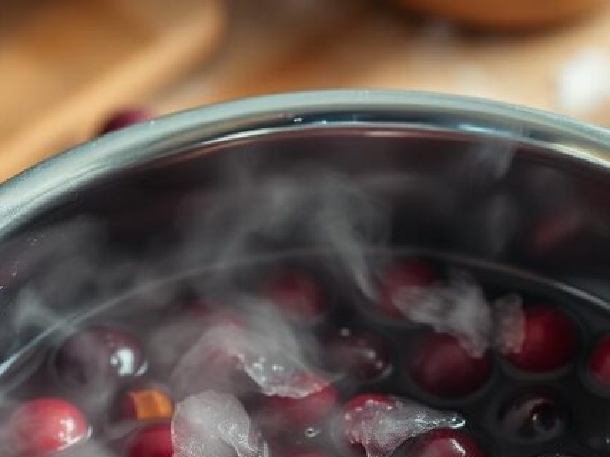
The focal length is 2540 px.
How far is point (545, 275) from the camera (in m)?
0.466
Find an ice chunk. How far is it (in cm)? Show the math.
Location: (213, 432)
Opposite edges: (173, 429), (261, 436)
Size in the image = √((261 − 173)² + (436 − 429)²) = 88 px
Physical size ≈ 1.6 cm
Distance = focal length × physical size / size in the image = 2540 × 1.6 / 88 = 46.2 cm
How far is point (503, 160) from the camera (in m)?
0.439
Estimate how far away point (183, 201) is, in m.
0.448
